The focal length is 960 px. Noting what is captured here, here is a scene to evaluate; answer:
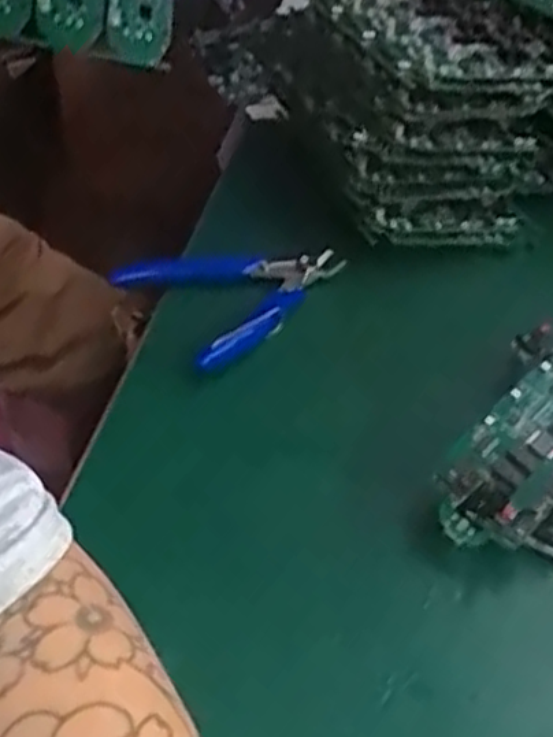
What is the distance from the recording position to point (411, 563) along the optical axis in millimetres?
391

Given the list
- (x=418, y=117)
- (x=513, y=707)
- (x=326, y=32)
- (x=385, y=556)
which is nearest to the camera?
(x=513, y=707)

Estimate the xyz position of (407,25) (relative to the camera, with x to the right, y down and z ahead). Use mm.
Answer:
(76, -201, 588)

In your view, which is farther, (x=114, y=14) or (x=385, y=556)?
(x=114, y=14)

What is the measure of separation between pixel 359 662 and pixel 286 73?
0.438m

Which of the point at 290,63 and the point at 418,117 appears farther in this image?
the point at 290,63

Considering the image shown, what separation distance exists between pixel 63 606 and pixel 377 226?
0.344 m

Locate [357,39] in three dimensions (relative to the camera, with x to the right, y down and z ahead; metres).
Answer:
(0.047, -0.192, 0.582)

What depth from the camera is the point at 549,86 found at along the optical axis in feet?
1.851

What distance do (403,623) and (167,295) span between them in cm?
24.5

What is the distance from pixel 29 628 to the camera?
0.879 feet

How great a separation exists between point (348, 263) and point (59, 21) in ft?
0.904

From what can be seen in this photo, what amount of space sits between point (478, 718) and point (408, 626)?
0.045 m

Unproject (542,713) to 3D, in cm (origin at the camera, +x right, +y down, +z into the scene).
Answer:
(9.4, 12.1, 33.6)

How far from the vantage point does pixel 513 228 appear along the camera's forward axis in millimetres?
571

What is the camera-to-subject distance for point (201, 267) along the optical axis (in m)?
0.549

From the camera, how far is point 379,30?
0.567 m

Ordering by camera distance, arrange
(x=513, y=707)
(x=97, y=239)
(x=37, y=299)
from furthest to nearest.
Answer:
(x=97, y=239) > (x=37, y=299) > (x=513, y=707)

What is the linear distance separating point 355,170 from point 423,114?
0.174ft

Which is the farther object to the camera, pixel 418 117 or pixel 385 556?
pixel 418 117

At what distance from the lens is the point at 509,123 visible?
1.906 feet

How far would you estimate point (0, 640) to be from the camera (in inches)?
10.51

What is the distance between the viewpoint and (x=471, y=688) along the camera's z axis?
0.340m
